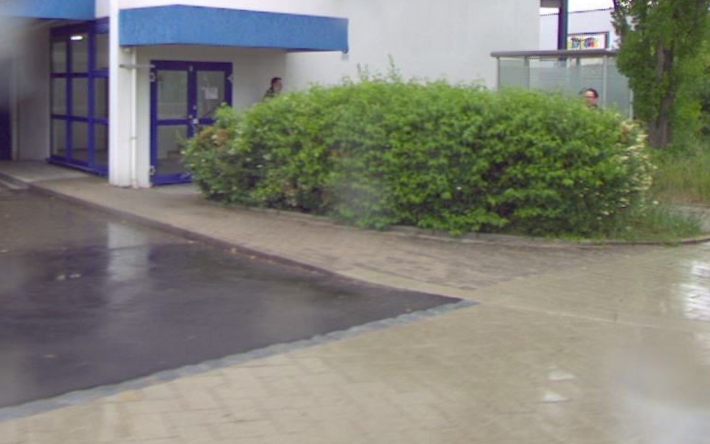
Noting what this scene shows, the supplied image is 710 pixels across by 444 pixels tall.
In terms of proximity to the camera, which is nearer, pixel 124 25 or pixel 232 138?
pixel 232 138

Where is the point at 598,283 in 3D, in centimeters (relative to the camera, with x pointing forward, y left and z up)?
(1003, -246, -58)

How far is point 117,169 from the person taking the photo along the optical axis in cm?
1480

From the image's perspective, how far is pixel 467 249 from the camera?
9203 mm

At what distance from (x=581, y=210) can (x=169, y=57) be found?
26.8 ft

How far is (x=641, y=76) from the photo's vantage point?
16690mm

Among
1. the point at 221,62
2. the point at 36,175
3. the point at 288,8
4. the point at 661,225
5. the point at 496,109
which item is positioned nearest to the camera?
the point at 496,109

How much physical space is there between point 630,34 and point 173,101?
959 centimetres

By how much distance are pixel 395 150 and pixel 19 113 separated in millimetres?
12134

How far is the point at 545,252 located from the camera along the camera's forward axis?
30.0 ft

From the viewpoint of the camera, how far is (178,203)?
40.0 ft

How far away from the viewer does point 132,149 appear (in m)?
14.9

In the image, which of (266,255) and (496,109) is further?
(496,109)

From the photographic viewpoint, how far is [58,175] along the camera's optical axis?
605 inches

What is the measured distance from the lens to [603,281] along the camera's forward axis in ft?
33.1

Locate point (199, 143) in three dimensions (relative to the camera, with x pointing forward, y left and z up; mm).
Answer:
(12402, 2171, 1032)

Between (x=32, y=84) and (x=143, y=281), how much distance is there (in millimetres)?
5900

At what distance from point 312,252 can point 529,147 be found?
263 centimetres

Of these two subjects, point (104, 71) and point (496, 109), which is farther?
point (104, 71)

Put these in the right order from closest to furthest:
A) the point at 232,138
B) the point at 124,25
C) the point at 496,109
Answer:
1. the point at 496,109
2. the point at 232,138
3. the point at 124,25

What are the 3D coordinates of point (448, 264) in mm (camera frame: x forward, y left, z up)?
(8248, -790, -352)

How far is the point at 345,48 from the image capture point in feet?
62.1

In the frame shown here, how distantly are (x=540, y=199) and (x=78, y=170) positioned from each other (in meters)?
9.46
